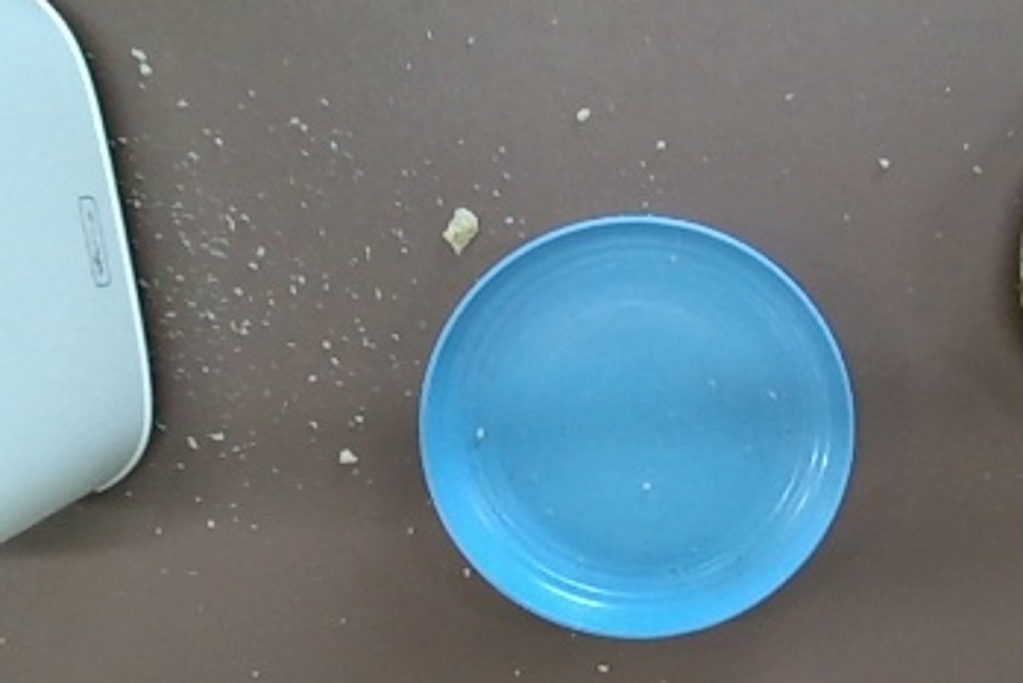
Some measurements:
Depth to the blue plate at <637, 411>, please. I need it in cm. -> 53.4cm
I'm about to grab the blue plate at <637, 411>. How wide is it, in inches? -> 7.7in
